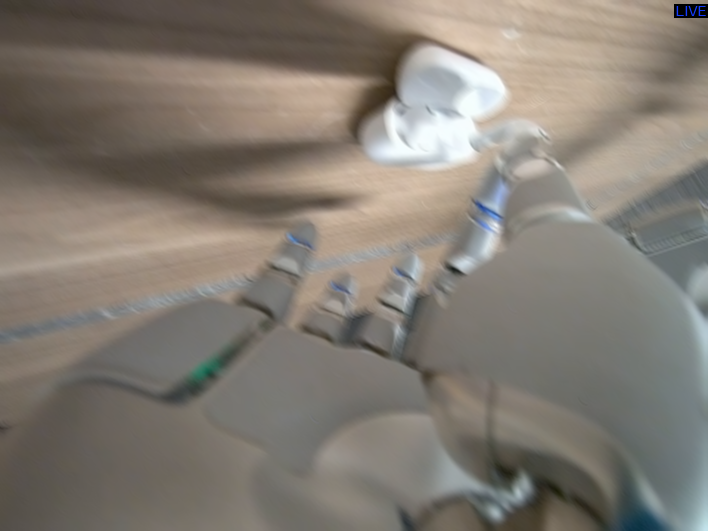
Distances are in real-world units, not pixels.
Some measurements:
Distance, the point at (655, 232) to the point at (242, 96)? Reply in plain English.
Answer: Somewhere around 29.2 cm.
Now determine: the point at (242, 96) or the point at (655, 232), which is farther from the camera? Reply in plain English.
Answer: The point at (655, 232) is farther.
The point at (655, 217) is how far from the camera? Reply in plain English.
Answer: About 22.9 cm from the camera.
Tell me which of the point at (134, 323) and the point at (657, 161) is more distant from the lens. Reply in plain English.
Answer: The point at (657, 161) is further away.
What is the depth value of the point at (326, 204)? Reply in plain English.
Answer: It's roughly 21.0 cm from the lens.
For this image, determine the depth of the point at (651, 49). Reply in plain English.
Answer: It's roughly 17.6 cm from the lens.
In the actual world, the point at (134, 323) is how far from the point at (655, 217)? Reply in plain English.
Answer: I get 41.1 cm.
